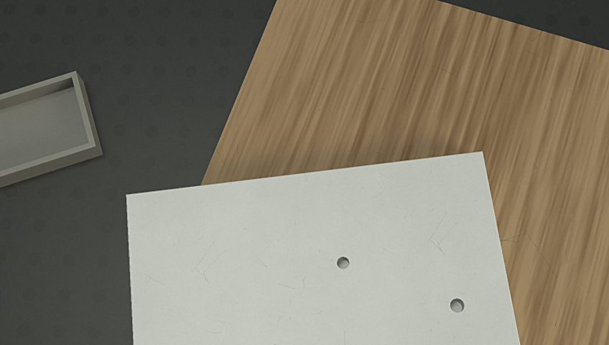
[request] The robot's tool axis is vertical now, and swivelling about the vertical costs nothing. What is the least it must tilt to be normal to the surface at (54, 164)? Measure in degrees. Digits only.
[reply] 90
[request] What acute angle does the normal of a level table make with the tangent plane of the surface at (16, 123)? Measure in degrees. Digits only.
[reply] 90
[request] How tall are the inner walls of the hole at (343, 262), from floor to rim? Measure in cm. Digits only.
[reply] 0.8
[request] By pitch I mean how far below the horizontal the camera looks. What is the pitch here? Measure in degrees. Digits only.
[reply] 72
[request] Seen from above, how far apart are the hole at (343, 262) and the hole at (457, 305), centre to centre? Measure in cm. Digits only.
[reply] 6.5
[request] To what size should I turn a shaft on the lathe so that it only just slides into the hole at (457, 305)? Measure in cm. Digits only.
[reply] 0.8
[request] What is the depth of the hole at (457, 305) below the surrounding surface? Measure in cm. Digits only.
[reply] 0.9
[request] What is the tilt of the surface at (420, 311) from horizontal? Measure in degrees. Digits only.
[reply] 0
